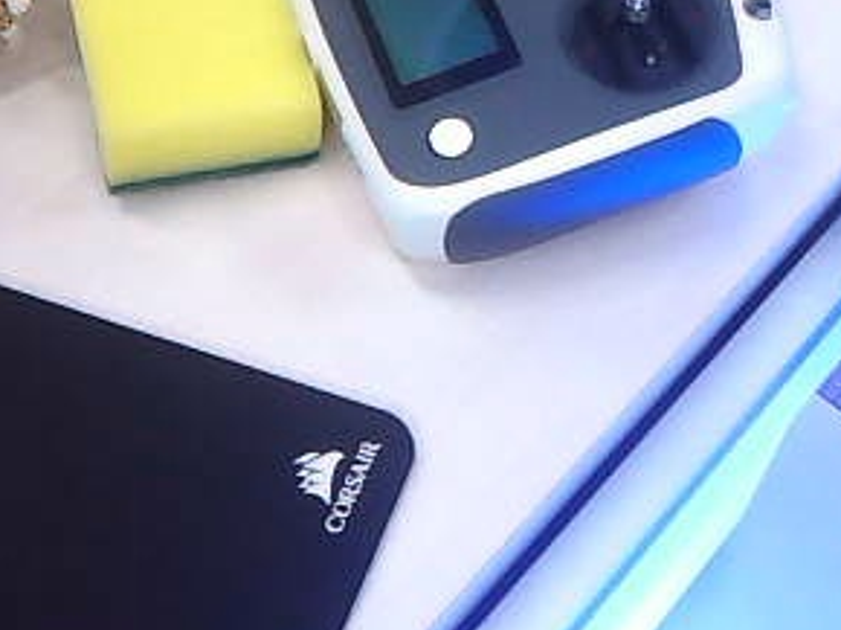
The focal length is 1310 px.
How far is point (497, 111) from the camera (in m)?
0.41
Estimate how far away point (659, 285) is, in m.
0.44
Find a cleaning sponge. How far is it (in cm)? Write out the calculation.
Position in the image: (198, 74)
Endpoints: (84, 56), (292, 15)
Size in pixels = √((292 − 84)² + (56 − 15)²) = 212 px
True size ≈ 6.8 cm
Depth = focal length × true size / size in pixels = 1310 × 6.8 / 212 = 42.0 cm
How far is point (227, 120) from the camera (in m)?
0.43
